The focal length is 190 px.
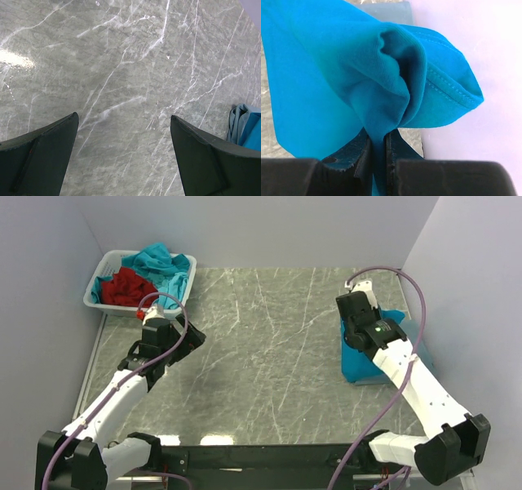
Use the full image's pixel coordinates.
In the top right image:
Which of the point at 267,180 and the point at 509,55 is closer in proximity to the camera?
the point at 267,180

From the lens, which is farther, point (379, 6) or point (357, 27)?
point (379, 6)

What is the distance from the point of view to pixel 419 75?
4.00 inches

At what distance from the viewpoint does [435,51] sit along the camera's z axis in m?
0.116

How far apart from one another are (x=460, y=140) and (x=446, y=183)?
421 mm

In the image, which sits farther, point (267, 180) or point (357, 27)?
point (357, 27)

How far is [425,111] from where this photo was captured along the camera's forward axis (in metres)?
0.122

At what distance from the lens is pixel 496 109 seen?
34.2cm

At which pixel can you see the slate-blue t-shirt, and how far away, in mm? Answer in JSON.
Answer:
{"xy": [384, 7], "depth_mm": 382}

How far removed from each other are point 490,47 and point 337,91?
0.295 m

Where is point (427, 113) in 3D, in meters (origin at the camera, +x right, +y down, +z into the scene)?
(0.023, 0.010, 0.123)

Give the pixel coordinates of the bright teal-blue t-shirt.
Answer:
(326, 82)

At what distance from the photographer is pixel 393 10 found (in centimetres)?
39.3

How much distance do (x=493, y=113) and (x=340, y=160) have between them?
0.342 meters

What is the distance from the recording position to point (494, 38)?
0.319m

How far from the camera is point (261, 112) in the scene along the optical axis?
28.4cm

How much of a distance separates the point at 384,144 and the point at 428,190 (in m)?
0.071

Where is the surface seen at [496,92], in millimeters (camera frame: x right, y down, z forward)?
(183, -10, 336)

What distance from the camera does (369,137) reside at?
0.341 feet
